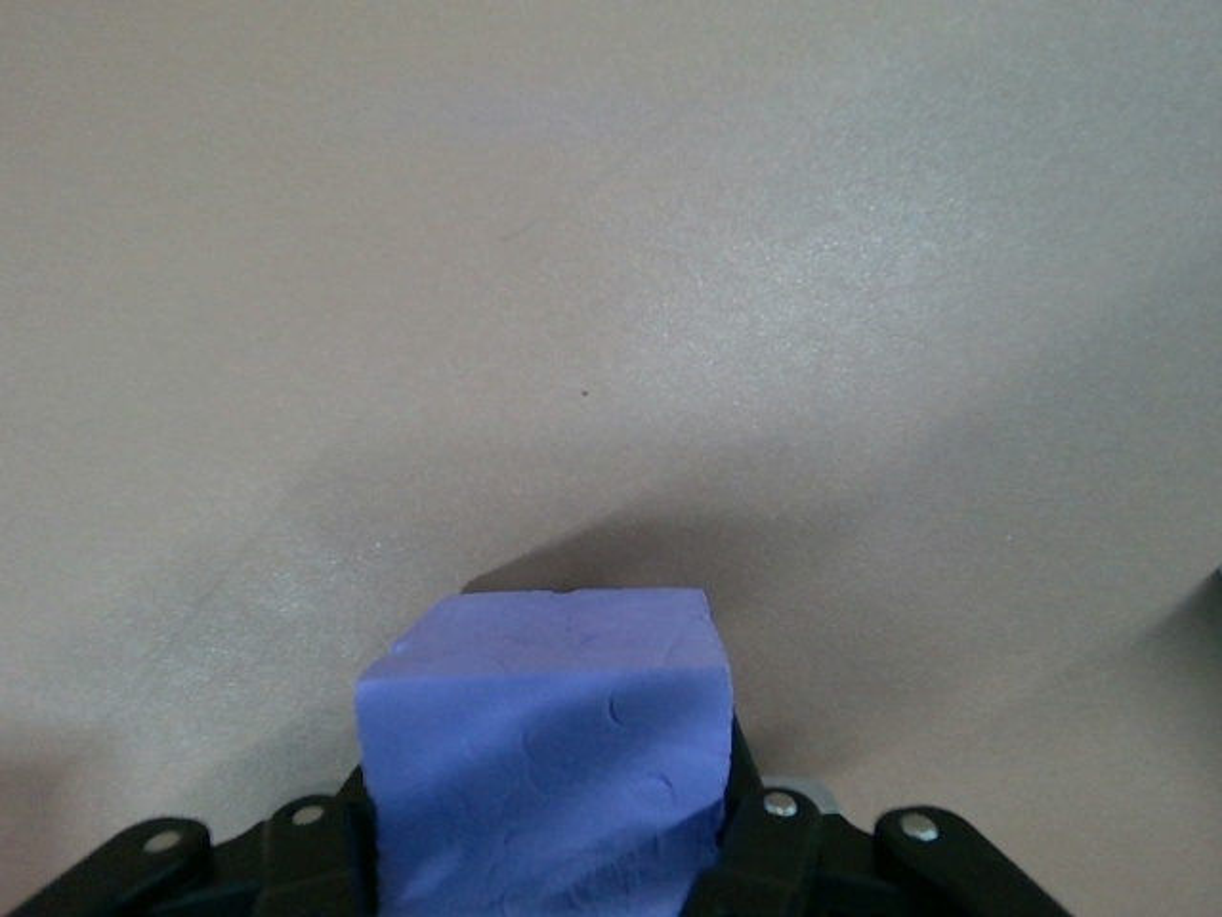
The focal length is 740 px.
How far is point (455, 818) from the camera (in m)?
0.116
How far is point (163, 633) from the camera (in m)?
0.183
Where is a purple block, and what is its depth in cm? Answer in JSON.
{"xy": [545, 730], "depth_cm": 11.4}
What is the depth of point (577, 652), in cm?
12.3
